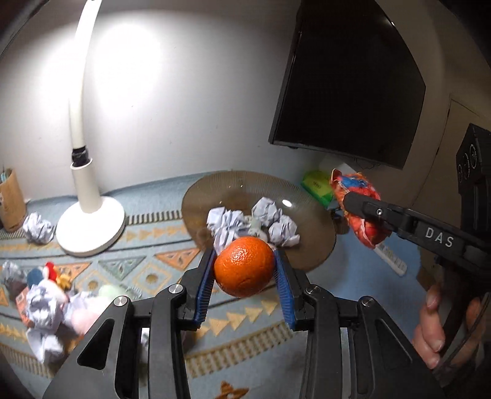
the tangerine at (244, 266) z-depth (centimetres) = 9.5
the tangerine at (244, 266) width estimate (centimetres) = 3.7
